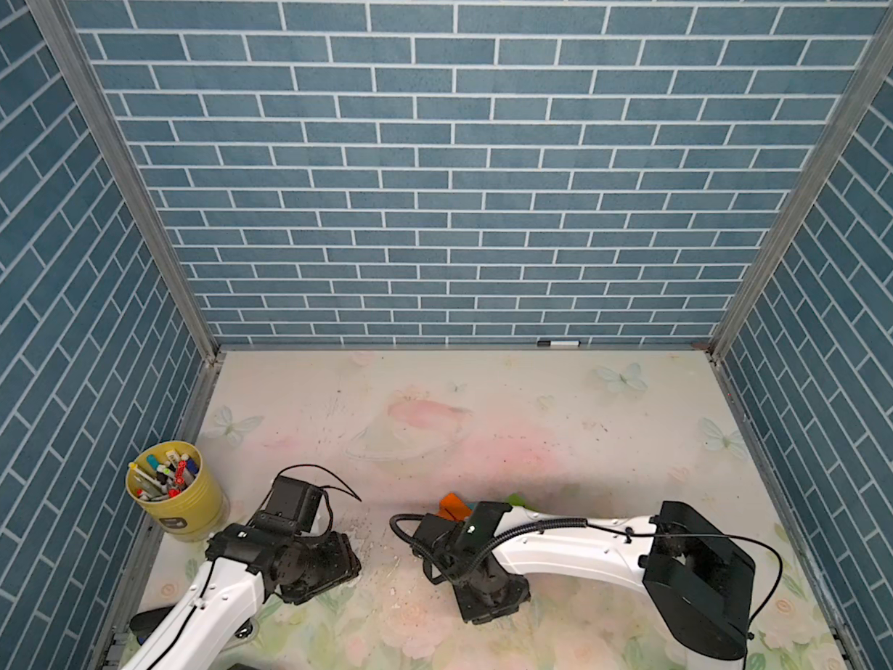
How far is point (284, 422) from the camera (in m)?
1.103
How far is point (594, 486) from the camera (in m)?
1.007
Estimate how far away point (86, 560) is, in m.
0.844
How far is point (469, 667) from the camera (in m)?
0.811
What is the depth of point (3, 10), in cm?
69.9
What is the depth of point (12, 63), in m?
0.703
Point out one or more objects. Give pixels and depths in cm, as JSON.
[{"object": "yellow pen cup", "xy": [171, 482], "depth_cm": 90.0}]
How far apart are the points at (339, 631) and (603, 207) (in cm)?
87.3
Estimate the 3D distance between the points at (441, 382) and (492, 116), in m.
0.532
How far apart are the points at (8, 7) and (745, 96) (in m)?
1.066
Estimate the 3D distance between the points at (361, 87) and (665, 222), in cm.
60.3
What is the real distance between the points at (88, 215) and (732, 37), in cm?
102.7
